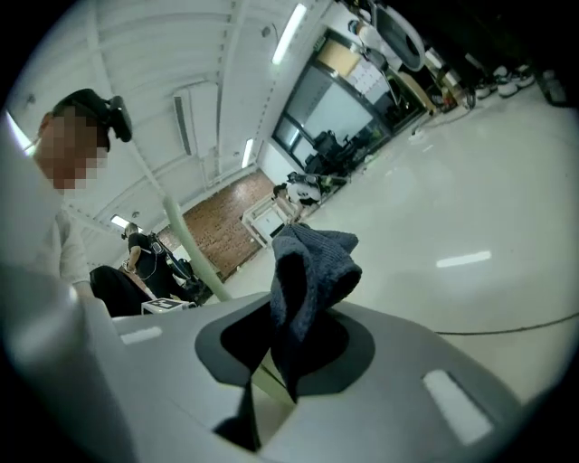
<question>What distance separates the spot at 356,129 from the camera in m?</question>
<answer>2.57</answer>
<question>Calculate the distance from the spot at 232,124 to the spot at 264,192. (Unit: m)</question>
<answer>2.57</answer>
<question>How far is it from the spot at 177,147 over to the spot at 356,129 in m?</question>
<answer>4.05</answer>
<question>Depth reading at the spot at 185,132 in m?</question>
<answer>1.92</answer>
